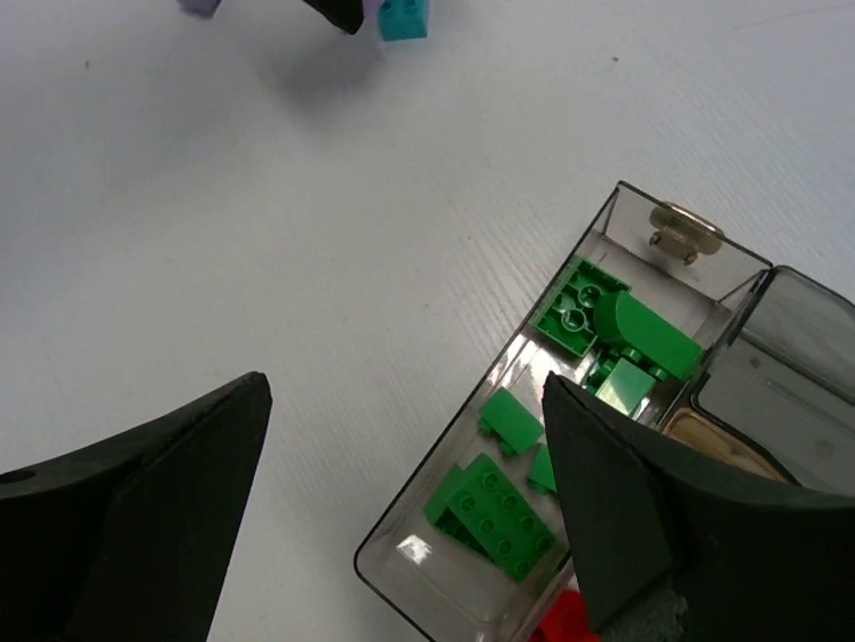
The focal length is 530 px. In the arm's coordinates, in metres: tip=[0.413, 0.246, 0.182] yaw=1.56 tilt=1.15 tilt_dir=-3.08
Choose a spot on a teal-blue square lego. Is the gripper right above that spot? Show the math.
Teal-blue square lego: at (408, 20)
Going straight down, the gripper lands at: (461, 428)
Offset right in the picture ~ -0.031 m
Offset up in the picture ~ 0.272 m
Picture right, in the arm's axes = (cos(yaw), sin(yaw)) = (cos(1.56), sin(1.56)) = (0.011, 1.000)
Picture up, in the arm's axes = (-sin(yaw), cos(yaw)) = (-1.000, 0.011)
Move = offset right * picture right + offset up * picture up = -0.031 * (0.011, 1.000) + 0.272 * (-1.000, 0.011) = (-0.272, -0.028) m
Target = tip + move = (0.413, 0.246) + (-0.272, -0.028) = (0.141, 0.218) m
Distance to move = sqrt((-0.272)**2 + (-0.028)**2) = 0.273 m
Lined up (within 0.02 m)? 0.273 >= 0.02, so no
